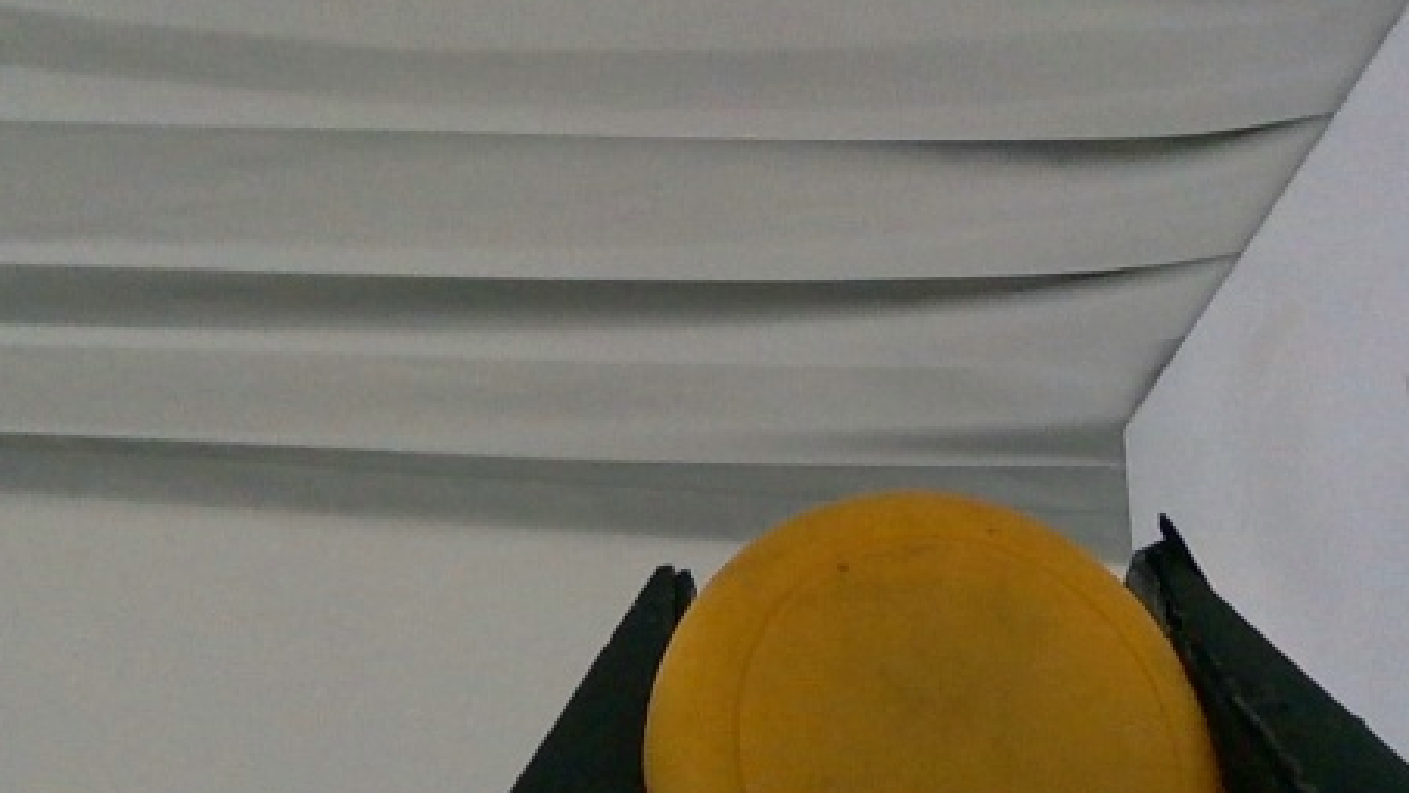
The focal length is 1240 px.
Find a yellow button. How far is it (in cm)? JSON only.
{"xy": [931, 772], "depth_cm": 7.2}
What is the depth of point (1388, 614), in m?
0.474
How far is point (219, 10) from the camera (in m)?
0.428
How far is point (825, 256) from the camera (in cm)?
60.2
